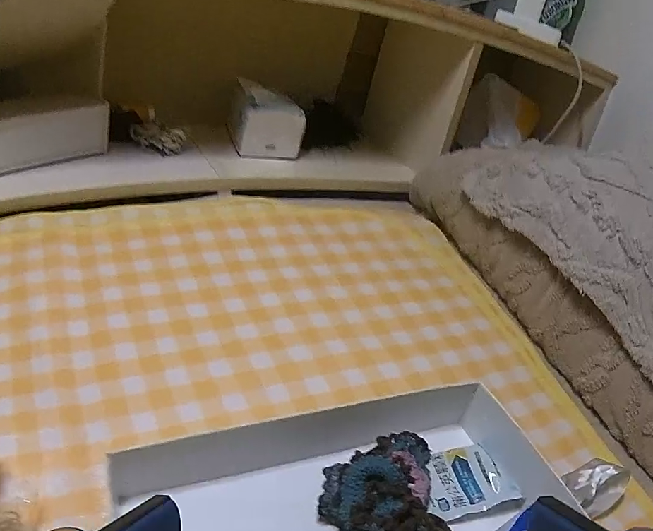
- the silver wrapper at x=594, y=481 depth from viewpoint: 15.9 inches
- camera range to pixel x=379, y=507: 12.5 inches
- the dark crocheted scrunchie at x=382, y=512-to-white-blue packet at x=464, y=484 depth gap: 2.8 inches
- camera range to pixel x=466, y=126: 38.0 inches
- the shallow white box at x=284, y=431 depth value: 14.4 inches
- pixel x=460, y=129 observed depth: 38.4 inches
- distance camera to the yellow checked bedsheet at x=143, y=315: 18.8 inches
